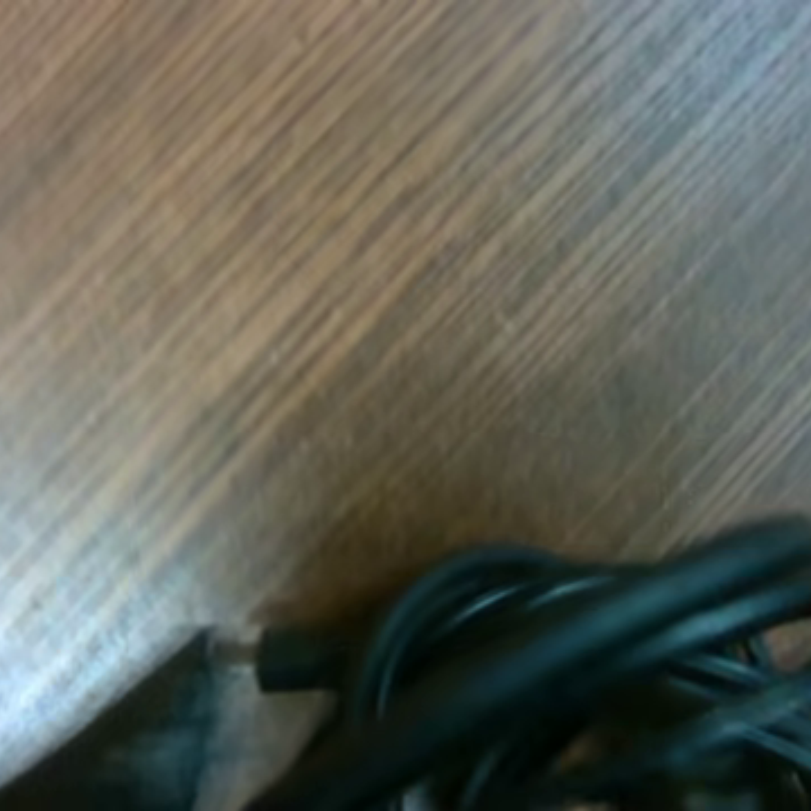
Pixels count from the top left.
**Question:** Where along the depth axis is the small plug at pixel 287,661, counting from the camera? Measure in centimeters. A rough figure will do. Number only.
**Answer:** 11

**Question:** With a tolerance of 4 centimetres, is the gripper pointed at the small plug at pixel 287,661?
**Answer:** Yep

